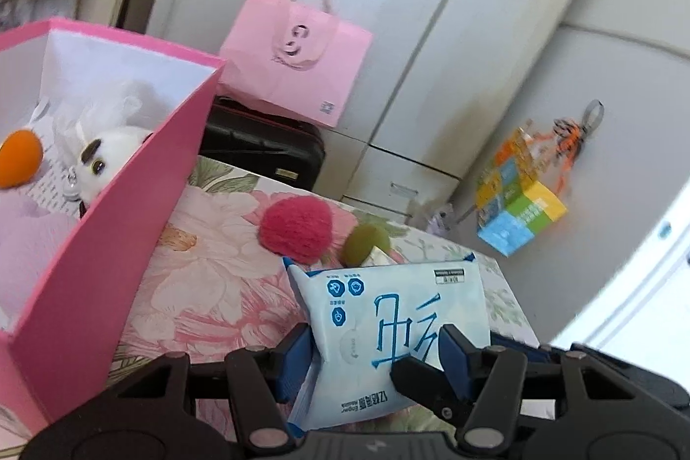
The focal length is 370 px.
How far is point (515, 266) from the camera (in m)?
0.84
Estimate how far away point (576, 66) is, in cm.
80.9
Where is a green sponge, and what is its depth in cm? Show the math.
Location: (365, 236)
Edges: (340, 254), (387, 232)
Span in the image = √((387 − 340)² + (254 − 232)²) = 52 px
Actual span ≈ 4.5 cm
Distance = focal length × actual span ÷ span in the image = 370 × 4.5 ÷ 52 = 32.0 cm
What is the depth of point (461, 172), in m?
1.16
